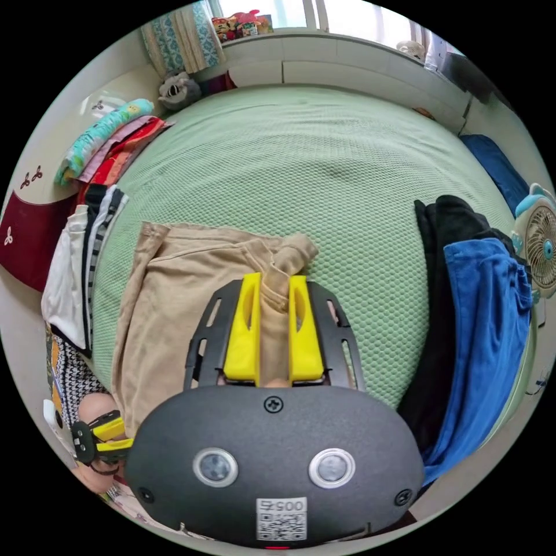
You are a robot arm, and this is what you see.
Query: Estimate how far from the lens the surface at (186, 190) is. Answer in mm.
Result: 251mm.
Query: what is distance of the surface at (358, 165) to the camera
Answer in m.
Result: 0.224m.
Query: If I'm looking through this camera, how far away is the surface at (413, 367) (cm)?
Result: 13.0cm.
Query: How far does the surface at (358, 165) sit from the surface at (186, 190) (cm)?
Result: 32.2cm.
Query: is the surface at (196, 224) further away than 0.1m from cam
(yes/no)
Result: Yes.
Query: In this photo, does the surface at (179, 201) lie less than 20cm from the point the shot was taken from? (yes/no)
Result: No.
